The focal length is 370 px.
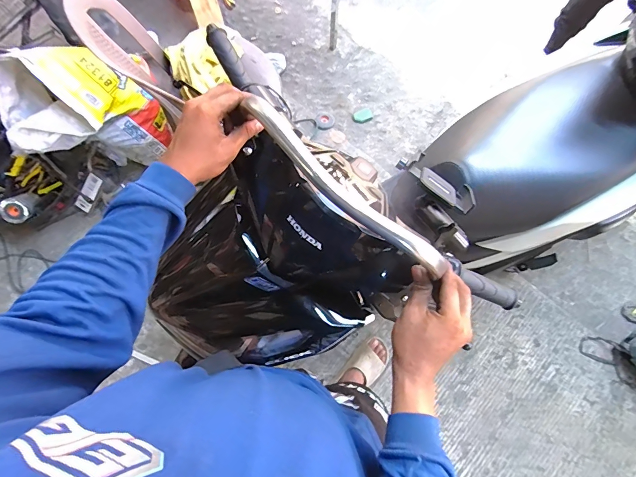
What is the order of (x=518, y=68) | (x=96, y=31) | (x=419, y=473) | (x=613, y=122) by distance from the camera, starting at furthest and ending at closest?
(x=518, y=68)
(x=96, y=31)
(x=613, y=122)
(x=419, y=473)

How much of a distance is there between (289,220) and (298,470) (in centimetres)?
31.0

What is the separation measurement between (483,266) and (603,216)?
0.30 meters

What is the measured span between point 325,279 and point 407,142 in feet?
4.20

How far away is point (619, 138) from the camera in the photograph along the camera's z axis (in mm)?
803

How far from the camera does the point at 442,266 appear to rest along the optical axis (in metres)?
0.45

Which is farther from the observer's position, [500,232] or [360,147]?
[360,147]

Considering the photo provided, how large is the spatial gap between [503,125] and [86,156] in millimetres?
1588

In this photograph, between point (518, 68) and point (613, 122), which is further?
point (518, 68)

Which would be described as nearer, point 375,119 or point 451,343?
point 451,343

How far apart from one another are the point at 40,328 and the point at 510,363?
5.066ft

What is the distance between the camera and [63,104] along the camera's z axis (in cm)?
131.8

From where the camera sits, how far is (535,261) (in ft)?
3.66

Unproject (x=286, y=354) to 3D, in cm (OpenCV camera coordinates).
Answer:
(-5.5, 20.3, 64.8)

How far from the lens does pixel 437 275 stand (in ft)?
1.47

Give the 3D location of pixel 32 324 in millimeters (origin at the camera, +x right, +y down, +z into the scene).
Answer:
(-278, 83, 358)

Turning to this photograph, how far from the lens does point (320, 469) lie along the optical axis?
11.06 inches

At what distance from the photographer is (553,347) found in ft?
4.78

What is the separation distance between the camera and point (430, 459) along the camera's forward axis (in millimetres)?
391

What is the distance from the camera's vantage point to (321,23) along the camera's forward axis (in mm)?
1802

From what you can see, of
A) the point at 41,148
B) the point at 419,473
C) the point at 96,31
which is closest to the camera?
the point at 419,473

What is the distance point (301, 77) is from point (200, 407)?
5.687 ft

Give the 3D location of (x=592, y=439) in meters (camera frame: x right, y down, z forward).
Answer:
(1.026, 0.752, 1.376)
